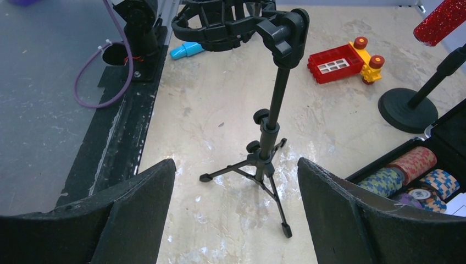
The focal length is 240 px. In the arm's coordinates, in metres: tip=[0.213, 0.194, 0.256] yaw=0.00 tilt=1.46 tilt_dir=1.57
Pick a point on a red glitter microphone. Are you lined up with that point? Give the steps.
Red glitter microphone: at (447, 16)
Going straight down, the gripper lands at: (233, 254)
Error right in the picture ≈ 0.287 m
Error up in the picture ≈ 0.250 m
Picture right, in the arm's axes = (cos(yaw), sin(yaw)) = (cos(0.00), sin(0.00)) = (1.000, 0.000)
Picture up, in the arm's axes = (-sin(yaw), cos(yaw)) = (0.000, 1.000)
Move = error right × picture right + error up × picture up = 0.287 × (1.000, 0.000) + 0.250 × (0.000, 1.000) = (0.287, 0.250) m
Target = tip + move = (0.213, 0.194) + (0.287, 0.250) = (0.500, 0.444) m
Distance to move = √(0.287² + 0.250²) = 0.381 m
Lined up (within 0.02 m)? 0.381 ≥ 0.02, so no
